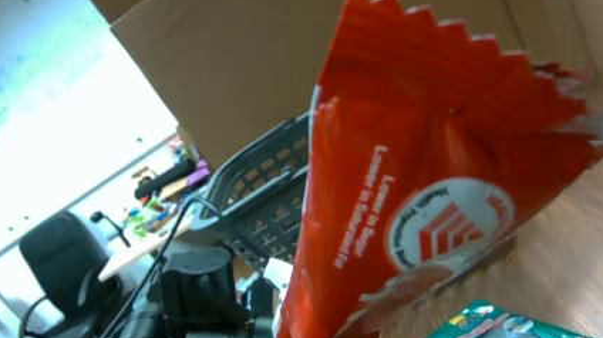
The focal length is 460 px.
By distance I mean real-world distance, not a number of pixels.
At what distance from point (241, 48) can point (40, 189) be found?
6.966ft

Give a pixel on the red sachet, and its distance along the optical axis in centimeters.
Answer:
[427, 189], 6.6 centimeters

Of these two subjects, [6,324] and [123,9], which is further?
[6,324]

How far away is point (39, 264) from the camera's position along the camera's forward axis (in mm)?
2434

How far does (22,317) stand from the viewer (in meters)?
2.785

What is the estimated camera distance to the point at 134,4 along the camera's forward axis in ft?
3.132

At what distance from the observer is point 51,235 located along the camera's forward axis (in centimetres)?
243.5

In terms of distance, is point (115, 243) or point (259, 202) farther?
point (115, 243)

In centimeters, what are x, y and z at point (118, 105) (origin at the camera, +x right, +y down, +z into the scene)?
(-96.3, -33.0, 247.6)

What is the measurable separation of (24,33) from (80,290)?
1322 mm

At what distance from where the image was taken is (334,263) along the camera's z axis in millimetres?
73

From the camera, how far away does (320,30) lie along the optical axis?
93.1 cm

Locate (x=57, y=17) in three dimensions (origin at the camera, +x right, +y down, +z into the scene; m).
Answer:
(-1.192, -0.738, 2.320)

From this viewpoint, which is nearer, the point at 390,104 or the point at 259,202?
the point at 390,104

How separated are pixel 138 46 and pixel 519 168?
0.997 metres

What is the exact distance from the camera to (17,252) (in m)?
2.666

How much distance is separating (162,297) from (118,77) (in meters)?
2.218

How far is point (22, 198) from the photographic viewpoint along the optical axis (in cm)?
257.4
